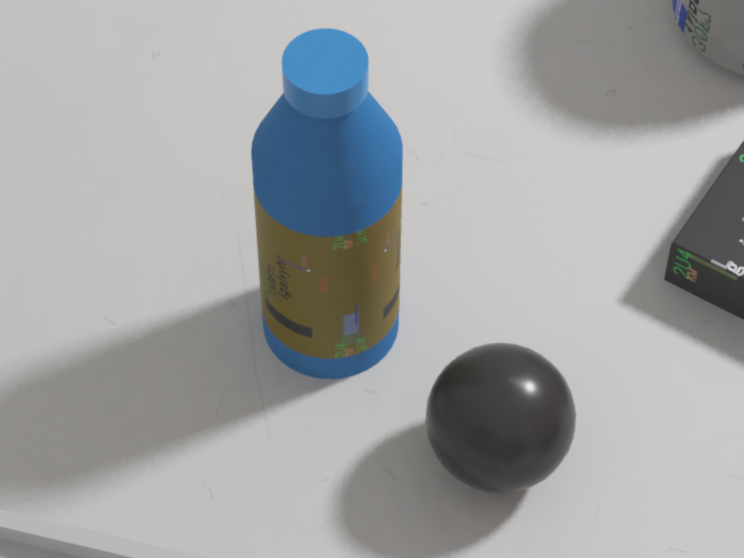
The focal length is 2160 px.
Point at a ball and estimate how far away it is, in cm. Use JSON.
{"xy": [500, 418], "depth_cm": 78.6}
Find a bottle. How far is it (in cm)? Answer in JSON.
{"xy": [328, 211], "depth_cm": 76.8}
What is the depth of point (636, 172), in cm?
91.9
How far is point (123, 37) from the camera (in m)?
0.962
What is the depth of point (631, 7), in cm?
97.3
